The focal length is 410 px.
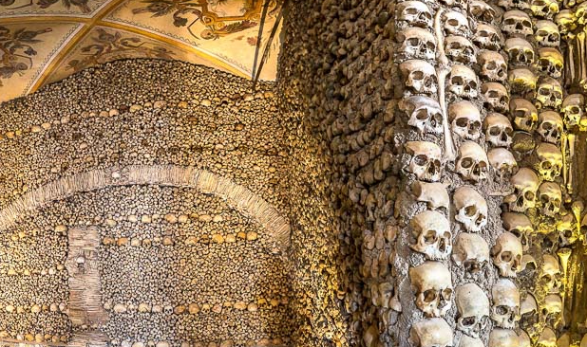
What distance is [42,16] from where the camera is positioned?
13.4ft

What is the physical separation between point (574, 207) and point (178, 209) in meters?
3.83

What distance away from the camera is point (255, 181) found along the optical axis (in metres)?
4.66

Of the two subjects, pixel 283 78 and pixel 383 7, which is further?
pixel 283 78

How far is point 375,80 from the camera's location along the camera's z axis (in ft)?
7.20

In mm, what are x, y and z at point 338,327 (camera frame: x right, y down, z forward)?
(288, 980, 2531)

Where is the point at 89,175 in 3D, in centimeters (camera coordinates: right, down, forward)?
(-238, 4, 491)

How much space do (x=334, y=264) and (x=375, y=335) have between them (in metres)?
0.67

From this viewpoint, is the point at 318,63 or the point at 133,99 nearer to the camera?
the point at 318,63

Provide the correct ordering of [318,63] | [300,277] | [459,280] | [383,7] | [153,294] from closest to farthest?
[459,280]
[383,7]
[318,63]
[300,277]
[153,294]

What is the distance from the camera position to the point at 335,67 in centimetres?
265

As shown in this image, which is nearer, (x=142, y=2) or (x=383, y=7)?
(x=383, y=7)

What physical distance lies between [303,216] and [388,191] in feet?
5.43

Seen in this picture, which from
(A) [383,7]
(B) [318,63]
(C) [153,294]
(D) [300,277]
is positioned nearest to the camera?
(A) [383,7]

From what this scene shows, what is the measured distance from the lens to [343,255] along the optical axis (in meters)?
2.39

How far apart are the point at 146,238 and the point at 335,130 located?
10.1ft

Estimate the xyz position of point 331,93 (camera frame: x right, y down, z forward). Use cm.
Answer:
(25, -51, 271)

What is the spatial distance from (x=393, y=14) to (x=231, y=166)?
9.75 ft

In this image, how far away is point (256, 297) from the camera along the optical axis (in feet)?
14.9

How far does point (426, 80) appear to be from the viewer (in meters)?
1.95

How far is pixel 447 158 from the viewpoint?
6.27ft

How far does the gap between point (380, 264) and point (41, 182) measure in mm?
4751

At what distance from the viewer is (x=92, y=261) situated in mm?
4785
